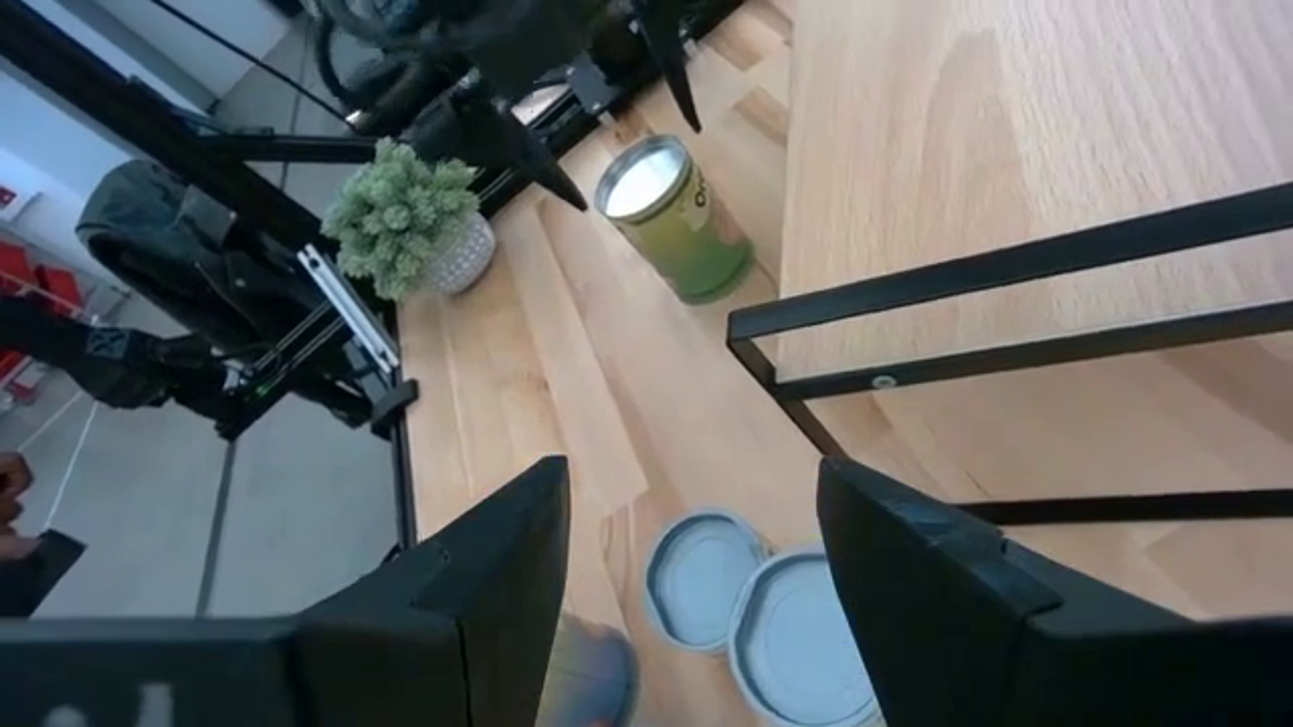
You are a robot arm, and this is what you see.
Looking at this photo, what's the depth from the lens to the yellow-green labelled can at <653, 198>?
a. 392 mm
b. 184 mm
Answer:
a.
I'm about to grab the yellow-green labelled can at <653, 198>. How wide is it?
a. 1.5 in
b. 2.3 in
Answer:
b.
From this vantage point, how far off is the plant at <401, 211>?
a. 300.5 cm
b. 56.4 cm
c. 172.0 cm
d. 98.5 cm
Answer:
b.
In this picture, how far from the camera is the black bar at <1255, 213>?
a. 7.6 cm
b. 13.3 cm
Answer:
b.
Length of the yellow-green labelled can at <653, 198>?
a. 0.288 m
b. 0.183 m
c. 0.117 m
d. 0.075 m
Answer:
c.
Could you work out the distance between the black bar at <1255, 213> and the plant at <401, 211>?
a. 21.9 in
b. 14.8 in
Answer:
a.
